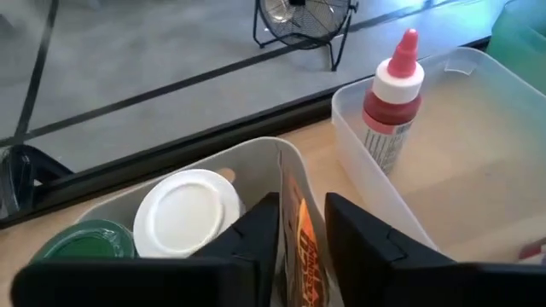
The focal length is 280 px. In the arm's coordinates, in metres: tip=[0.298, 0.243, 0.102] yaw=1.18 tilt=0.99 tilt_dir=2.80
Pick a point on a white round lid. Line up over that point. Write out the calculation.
White round lid: pixel (188, 212)
Going straight down, the gripper lands at: (301, 271)
Offset right in the image ≈ -0.045 m
Offset up in the image ≈ -0.002 m
Image right, in the arm's axes = (cos(yaw), sin(yaw)) = (cos(1.18), sin(1.18)) = (0.381, 0.925)
Image up, in the arm's axes = (-sin(yaw), cos(yaw)) = (-0.925, 0.381)
Move = offset right × image right + offset up × image up = -0.045 × (0.381, 0.925) + (-0.002) × (-0.925, 0.381) = (-0.015, -0.042) m
Target = tip + move = (0.298, 0.243) + (-0.015, -0.042) = (0.283, 0.201) m
Length of the move = √((-0.015)² + (-0.042)²) = 0.045 m
Lined up before the move (within 0.02 m)? 0.045 ≥ 0.02, so no
